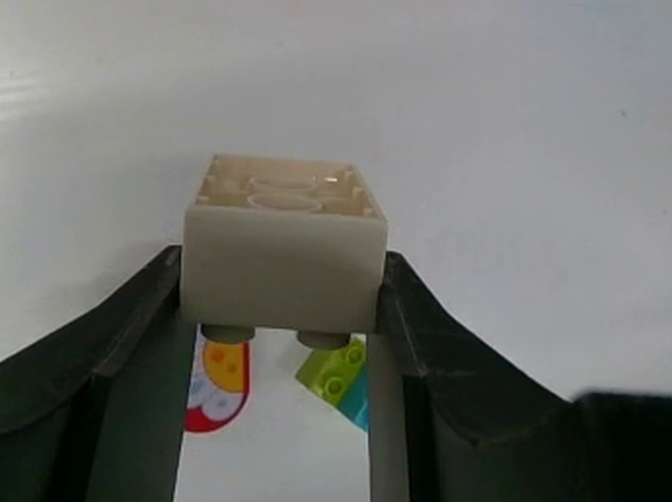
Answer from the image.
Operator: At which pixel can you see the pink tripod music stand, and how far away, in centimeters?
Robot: pink tripod music stand not found
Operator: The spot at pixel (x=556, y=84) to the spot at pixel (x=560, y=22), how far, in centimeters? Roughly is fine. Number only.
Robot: 3
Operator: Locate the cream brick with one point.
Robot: (x=285, y=240)
